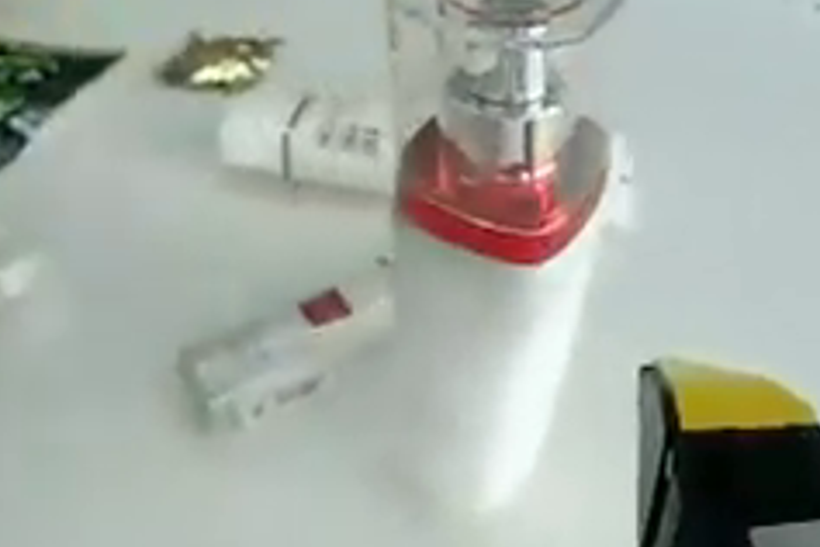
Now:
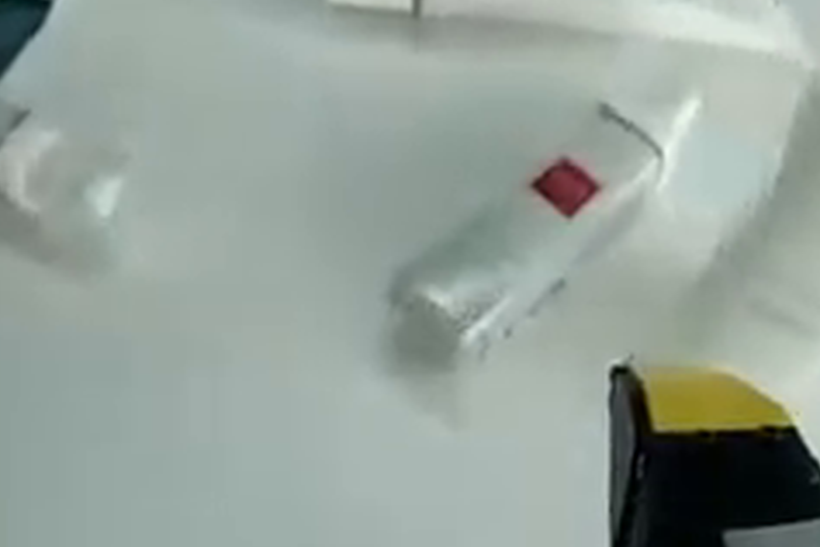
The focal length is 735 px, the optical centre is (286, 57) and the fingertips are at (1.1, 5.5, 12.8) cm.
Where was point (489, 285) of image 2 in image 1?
[239, 369]
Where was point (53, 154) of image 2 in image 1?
out of view
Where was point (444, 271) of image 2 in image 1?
[213, 356]
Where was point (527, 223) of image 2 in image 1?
[283, 332]
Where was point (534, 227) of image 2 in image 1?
[287, 335]
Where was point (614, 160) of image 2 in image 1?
[371, 294]
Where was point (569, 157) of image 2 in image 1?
[338, 289]
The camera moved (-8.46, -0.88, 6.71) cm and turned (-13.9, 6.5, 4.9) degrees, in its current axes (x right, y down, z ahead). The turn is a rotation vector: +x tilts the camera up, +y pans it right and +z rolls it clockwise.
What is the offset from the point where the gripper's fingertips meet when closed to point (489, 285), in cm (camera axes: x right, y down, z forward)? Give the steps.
Same point in image 1: (239, 369)
Lens distortion: large, but it mostly cancels out here
Corrected for the turn = (239, 369) rotated by (13.9, -6.5, -4.9) degrees = (178, 183)
Shift in x = 178 - 489 = -311 px
Pixels from centre = 178 - 286 = -108 px
Depth = (focal length × move right - pixels from centre × move ahead) / shift = (735 × (-8.46) - (-108) × 6.71) / (-311) = (-6218.1 - (-724.68)) / (-311) = -5493.42 / (-311) = 17.7 cm
Right of the camera ≈ 5.2 cm
Down from the camera ≈ 5.8 cm
Offset = (right, down, depth) - fingertips = (5.2, 5.8, 17.7) - (1.1, 5.5, 12.8) = (4.1, 0.3, 4.9) cm
If I closed now, would that point be between the fingertips? no
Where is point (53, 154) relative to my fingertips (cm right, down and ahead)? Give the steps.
Same point in image 1: out of view, so can't triangulate
Depth by eye ≈ 22.1 cm
Right of the camera ≈ -7.3 cm
Down from the camera ≈ 3.0 cm
Offset = (right, down, depth) - fingertips = (-7.3, 3.0, 22.1) - (1.1, 5.5, 12.8) = (-8.4, -2.5, 9.3) cm
If I closed now, would that point be between the fingertips? no
